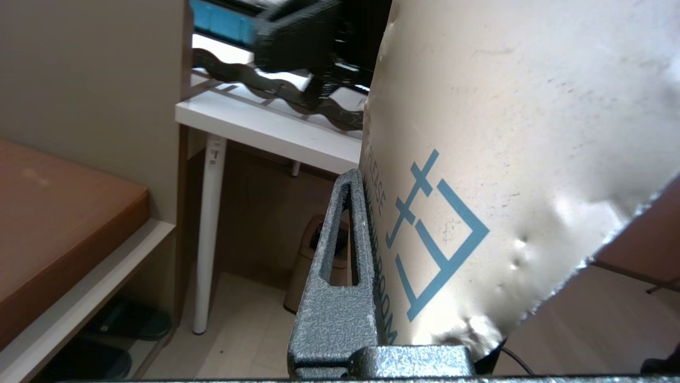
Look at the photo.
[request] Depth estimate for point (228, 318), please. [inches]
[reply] 42.0
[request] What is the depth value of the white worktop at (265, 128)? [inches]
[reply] 25.4
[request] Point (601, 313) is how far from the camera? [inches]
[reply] 67.0
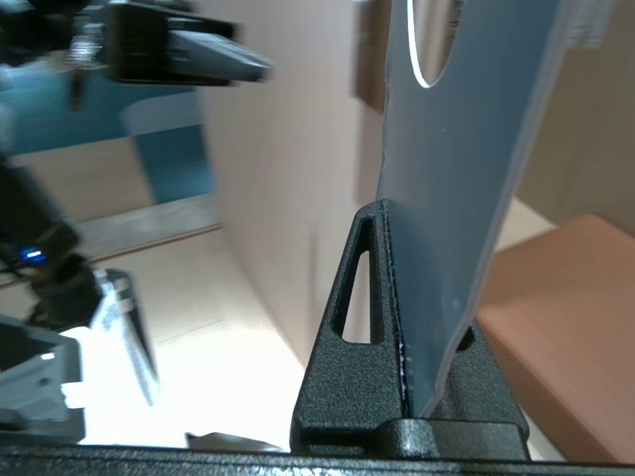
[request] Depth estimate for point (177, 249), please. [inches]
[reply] 59.7
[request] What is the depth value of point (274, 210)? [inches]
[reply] 37.7
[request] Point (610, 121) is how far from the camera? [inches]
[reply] 30.4
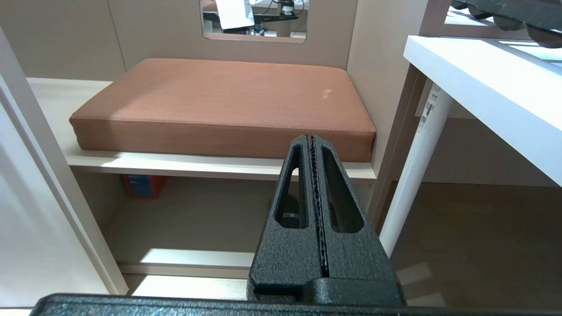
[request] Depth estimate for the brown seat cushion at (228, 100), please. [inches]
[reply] 26.7
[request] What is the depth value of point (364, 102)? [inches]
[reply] 28.5
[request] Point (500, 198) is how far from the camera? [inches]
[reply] 46.2
